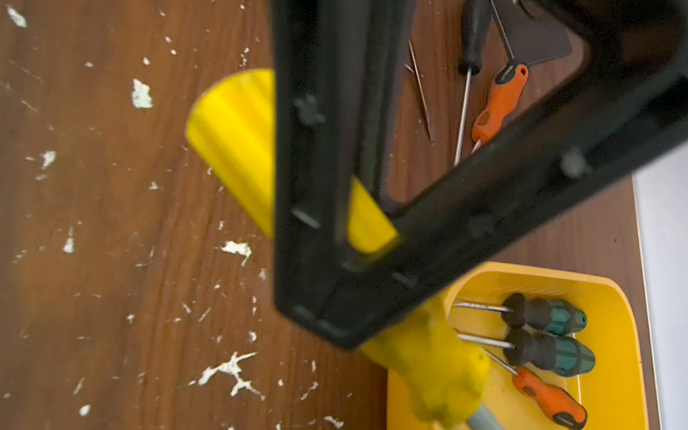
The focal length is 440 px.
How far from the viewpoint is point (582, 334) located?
0.38 meters

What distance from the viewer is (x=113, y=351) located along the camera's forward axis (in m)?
0.24

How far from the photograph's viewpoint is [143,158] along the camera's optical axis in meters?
0.26

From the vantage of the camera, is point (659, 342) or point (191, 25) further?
point (659, 342)

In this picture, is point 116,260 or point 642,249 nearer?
point 116,260

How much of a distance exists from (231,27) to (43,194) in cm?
13.8

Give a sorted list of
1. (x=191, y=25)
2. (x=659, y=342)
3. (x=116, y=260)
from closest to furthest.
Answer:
(x=116, y=260)
(x=191, y=25)
(x=659, y=342)

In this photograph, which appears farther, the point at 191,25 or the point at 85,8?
the point at 191,25

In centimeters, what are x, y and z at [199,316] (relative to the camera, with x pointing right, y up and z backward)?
(-7.0, -4.9, -25.8)

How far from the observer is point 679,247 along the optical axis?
0.50m

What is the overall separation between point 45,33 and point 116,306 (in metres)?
0.13

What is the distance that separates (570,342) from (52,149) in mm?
367

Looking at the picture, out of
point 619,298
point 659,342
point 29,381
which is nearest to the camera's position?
point 29,381

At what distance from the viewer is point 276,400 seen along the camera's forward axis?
265 mm

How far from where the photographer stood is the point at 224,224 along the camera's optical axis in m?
0.28

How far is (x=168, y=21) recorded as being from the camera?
29.0 centimetres

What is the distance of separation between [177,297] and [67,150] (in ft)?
0.26

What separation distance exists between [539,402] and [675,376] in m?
0.29

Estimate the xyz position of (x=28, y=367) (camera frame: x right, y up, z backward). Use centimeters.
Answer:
(-12.3, -5.8, -22.2)

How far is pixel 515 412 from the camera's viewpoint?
1.147 feet

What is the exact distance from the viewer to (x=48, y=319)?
22.9 centimetres

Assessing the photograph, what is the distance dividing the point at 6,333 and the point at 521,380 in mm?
315

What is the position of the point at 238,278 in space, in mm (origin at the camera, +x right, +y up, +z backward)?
(-54, -33, -272)
